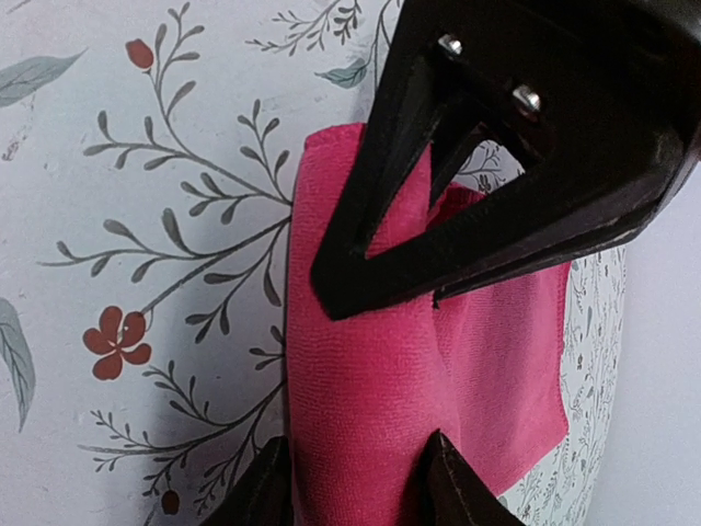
[INFO] fingertip advance needed to reach the pink towel at (x=468, y=369) (millimeters): 50
